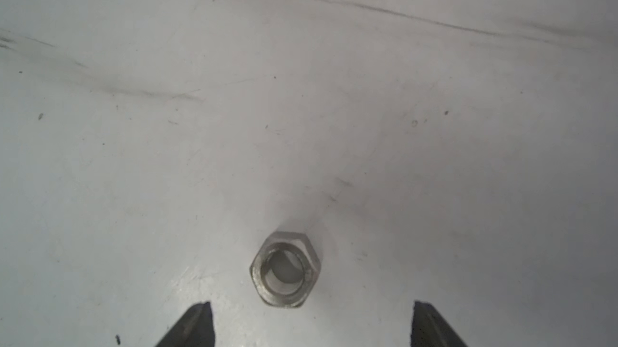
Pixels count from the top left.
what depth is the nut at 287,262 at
Around 127 mm.
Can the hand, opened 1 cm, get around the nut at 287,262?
No.
